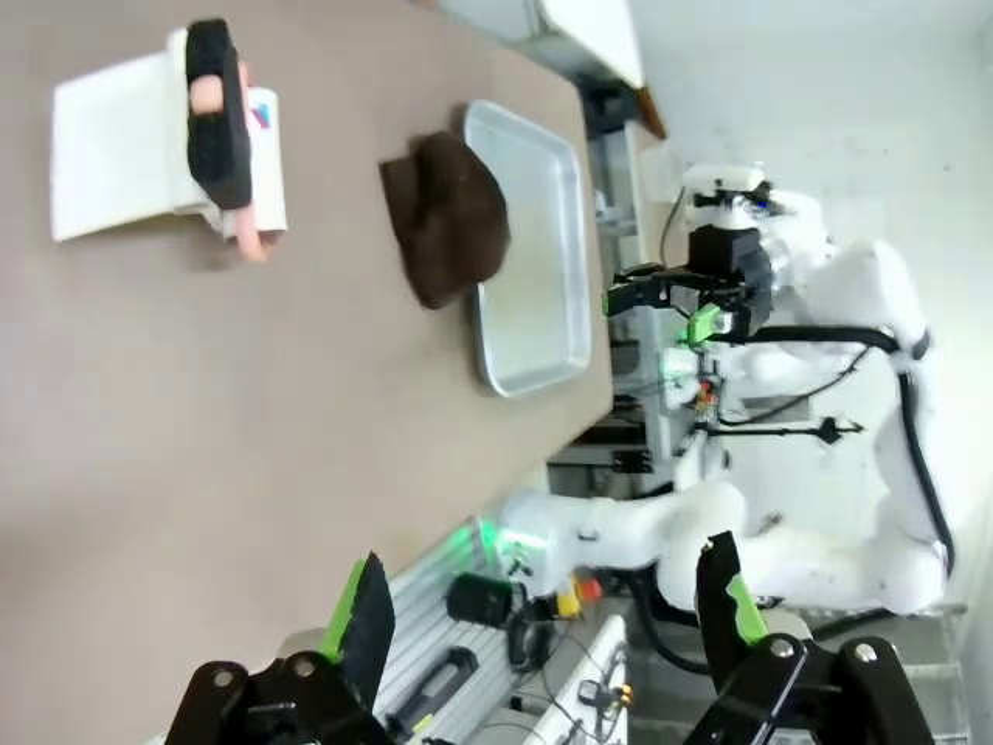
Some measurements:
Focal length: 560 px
Prompt: What's the end-to-end length of the cloth?
Response: 16.7 cm.

Prompt: Distance of the tray from the lens?
Response: 76.8 cm.

Prompt: hey which is further back, the cloth or the table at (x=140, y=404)
Response: The cloth.

